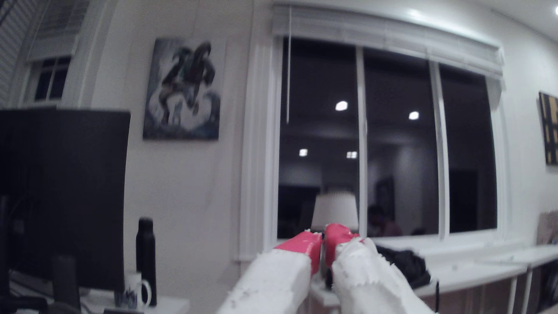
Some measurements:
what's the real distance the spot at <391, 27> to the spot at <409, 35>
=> 11cm.
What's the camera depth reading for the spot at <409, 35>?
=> 171cm.
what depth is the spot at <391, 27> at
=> 170cm.
